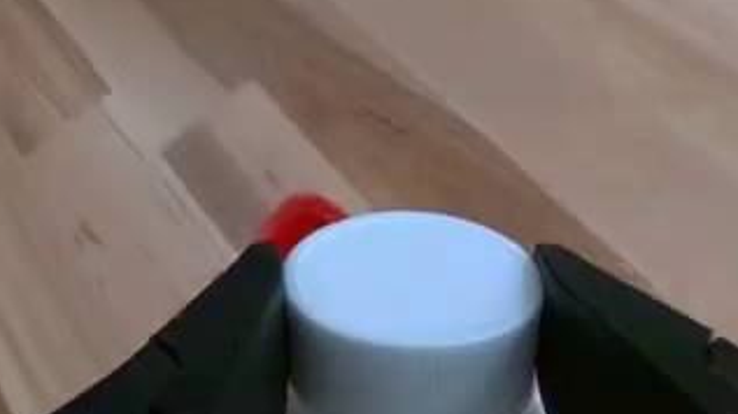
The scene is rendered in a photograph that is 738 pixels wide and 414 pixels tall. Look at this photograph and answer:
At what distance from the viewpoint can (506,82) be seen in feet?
0.857

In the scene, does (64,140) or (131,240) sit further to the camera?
(64,140)

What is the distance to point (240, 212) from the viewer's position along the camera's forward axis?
0.261 m

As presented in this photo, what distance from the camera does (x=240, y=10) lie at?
0.301 meters

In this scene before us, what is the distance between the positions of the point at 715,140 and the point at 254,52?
166mm

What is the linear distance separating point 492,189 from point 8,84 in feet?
0.682

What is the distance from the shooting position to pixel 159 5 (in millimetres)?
312

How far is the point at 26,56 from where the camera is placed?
0.316 meters

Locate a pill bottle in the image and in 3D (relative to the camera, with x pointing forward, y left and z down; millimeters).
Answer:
(410, 363), at (88, -5, 18)

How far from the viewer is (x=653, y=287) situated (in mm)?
222

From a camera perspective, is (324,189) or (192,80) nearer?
(324,189)

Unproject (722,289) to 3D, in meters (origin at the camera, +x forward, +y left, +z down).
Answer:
(0.218, -0.100, 0.023)

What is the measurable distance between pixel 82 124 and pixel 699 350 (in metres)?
0.266

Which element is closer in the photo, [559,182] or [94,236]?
[559,182]

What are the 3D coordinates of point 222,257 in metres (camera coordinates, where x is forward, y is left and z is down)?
(0.255, 0.050, 0.016)

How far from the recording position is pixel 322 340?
9.1 centimetres

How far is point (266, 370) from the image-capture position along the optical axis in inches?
3.17

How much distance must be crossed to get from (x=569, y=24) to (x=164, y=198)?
0.516 feet
